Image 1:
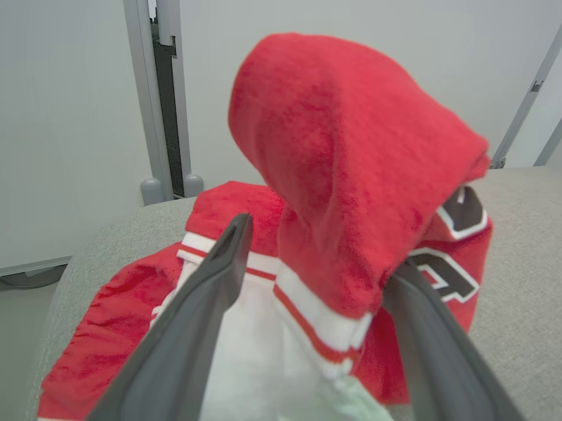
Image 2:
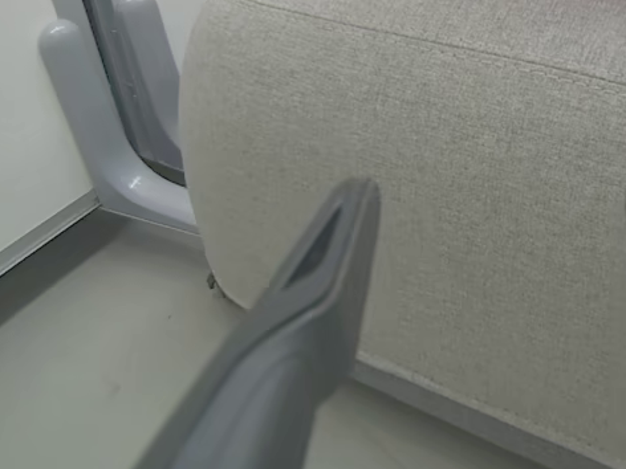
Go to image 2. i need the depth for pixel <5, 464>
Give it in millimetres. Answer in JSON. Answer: {"value_mm": 593}
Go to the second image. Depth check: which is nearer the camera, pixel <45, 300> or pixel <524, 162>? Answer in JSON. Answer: {"value": "pixel <524, 162>"}
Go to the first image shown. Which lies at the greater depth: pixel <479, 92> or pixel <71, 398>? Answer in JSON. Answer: {"value": "pixel <479, 92>"}
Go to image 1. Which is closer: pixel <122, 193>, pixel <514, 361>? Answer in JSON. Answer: {"value": "pixel <514, 361>"}
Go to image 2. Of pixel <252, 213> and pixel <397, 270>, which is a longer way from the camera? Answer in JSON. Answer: {"value": "pixel <252, 213>"}
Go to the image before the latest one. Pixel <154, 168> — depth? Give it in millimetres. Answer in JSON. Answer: {"value_mm": 606}
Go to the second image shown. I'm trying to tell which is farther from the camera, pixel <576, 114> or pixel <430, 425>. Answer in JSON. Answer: {"value": "pixel <430, 425>"}
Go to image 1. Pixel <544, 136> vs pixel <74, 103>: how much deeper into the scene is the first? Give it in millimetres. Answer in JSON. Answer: {"value_mm": 286}
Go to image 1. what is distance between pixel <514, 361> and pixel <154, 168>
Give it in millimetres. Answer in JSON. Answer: {"value_mm": 629}
